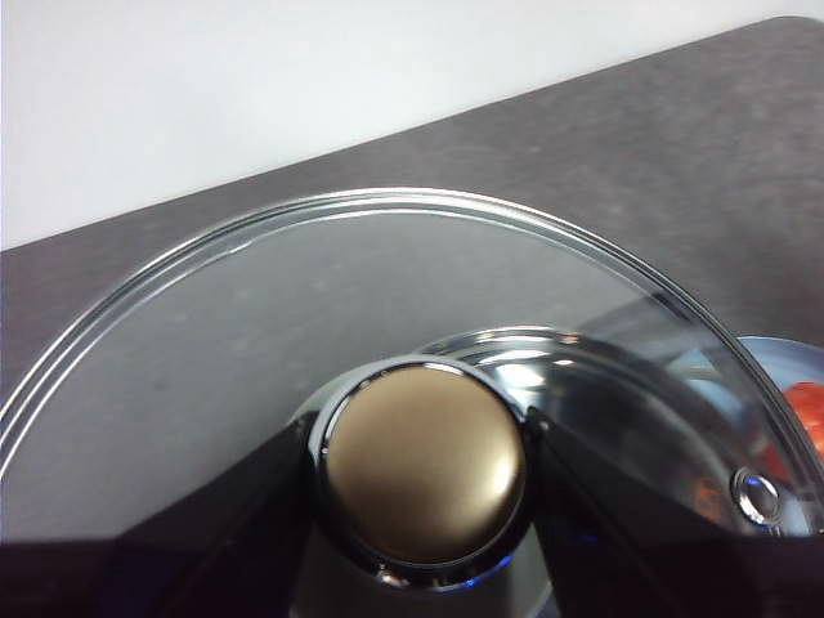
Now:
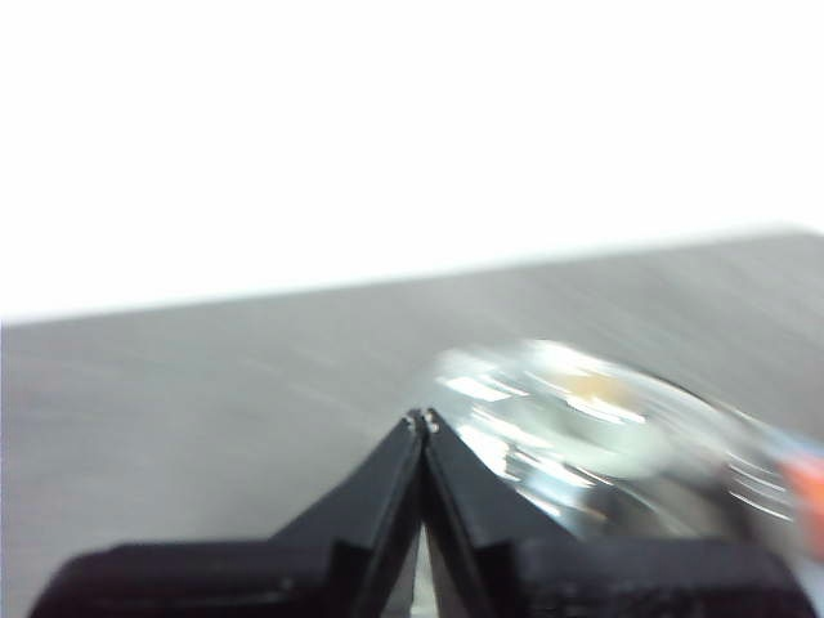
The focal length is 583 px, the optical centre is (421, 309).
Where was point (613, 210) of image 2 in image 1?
[582, 54]
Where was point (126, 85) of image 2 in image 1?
out of view
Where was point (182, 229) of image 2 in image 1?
[68, 164]
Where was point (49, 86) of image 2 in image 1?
out of view
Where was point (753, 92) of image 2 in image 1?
out of view
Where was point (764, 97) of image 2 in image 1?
out of view
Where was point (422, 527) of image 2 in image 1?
on the gripper
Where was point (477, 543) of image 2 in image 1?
on the gripper
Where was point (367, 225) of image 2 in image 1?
[291, 122]
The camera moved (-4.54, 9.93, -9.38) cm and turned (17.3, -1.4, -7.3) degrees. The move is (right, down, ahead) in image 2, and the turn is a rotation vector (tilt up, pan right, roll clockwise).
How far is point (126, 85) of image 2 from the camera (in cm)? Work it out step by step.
In image 1: out of view, so can't triangulate
Estimated depth ~ 67.9 cm
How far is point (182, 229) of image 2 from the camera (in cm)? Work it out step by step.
In image 1: (68, 164)
Lens distortion: small
With the camera's turn undone = (68, 164) rotated by (-17.3, 1.4, 7.3) degrees = (109, 303)
Shift in y = 303 - 229 = 74 px
Pixels from centre = 303 - 309 = -6 px
Depth = (focal length * move down - pixels from centre * move ahead) / shift = (583 * 9.93 - (-6) * (-9.38)) / 74 = (5789.19 - 56.28) / 74 = 5732.91 / 74 = 77.5 cm
